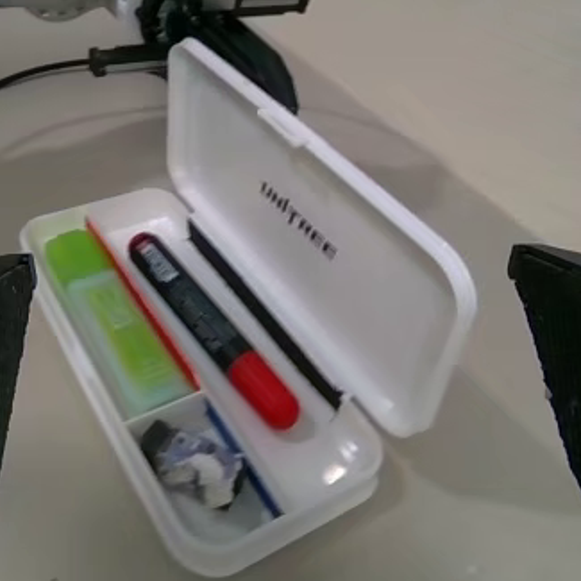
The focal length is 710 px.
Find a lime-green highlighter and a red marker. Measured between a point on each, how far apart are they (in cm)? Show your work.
Lime-green highlighter: at (140, 365), depth ≈ 28.1 cm
Red marker: at (251, 374), depth ≈ 28.0 cm
Gap in the image plane ≈ 4.4 cm
Depth gap = 28.1 − 28.0 = 0.1 cm
Distance = √(gap in the image plane² + depth gap²) = √(4.4² + 0.1²) = 4.4 cm
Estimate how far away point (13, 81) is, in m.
0.48
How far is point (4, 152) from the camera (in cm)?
42.1
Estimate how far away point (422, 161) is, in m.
0.46
